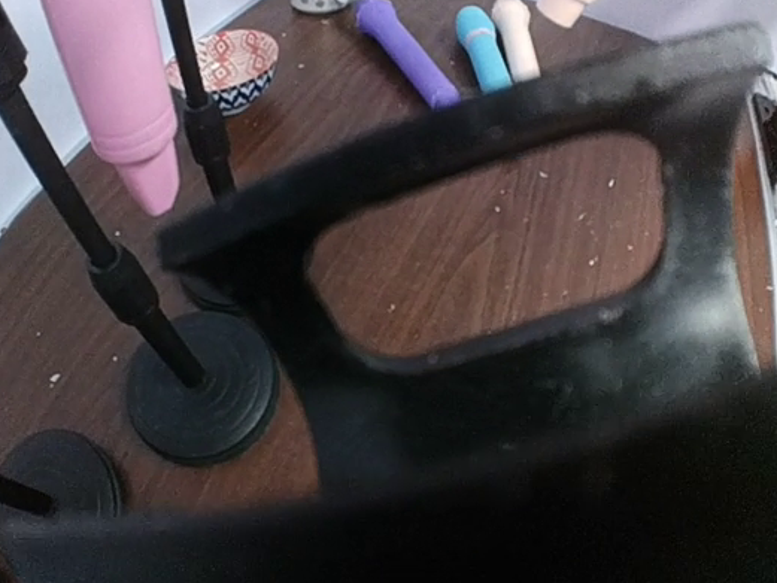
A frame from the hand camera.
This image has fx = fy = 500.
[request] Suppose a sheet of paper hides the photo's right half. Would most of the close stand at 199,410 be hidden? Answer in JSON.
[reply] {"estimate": "no"}
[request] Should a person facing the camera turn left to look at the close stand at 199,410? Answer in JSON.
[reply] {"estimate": "no"}
